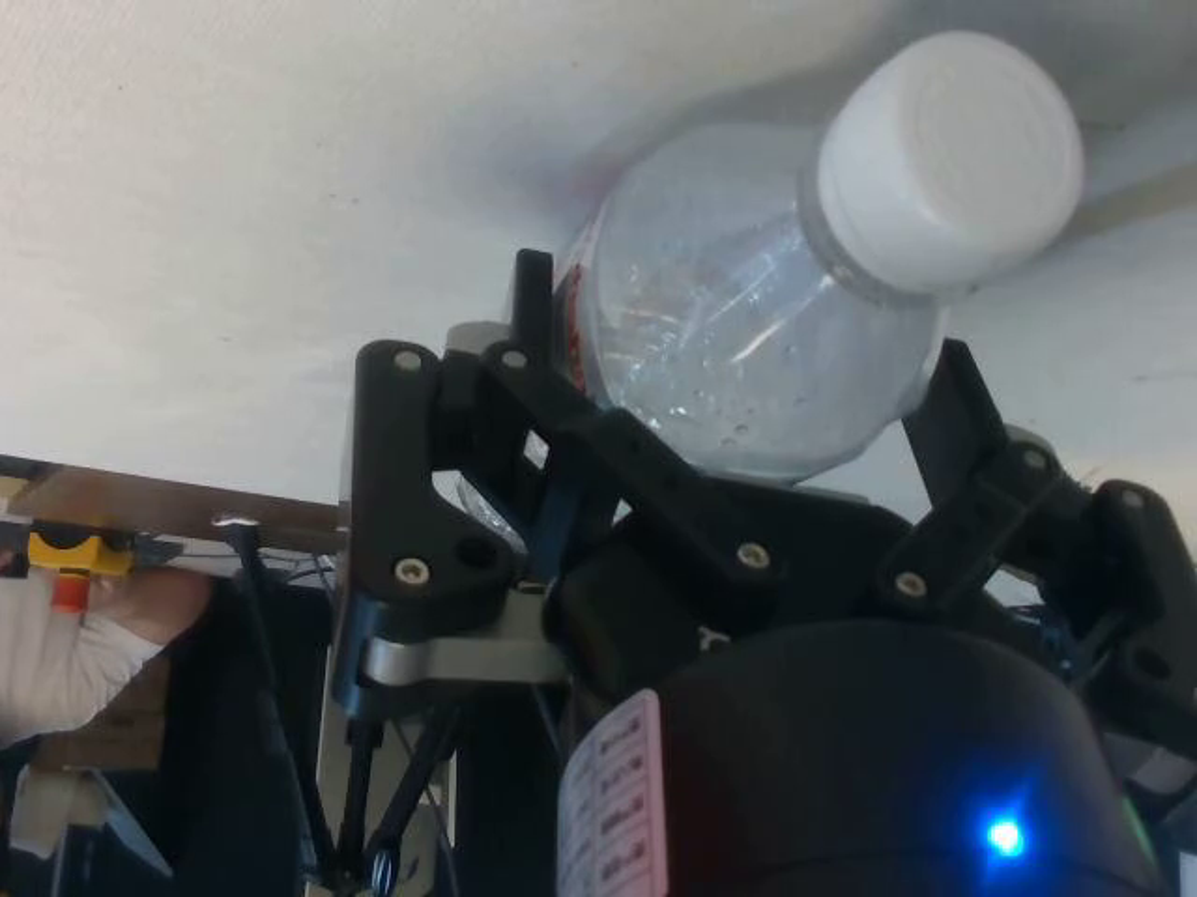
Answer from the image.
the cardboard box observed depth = 319 centimeters.
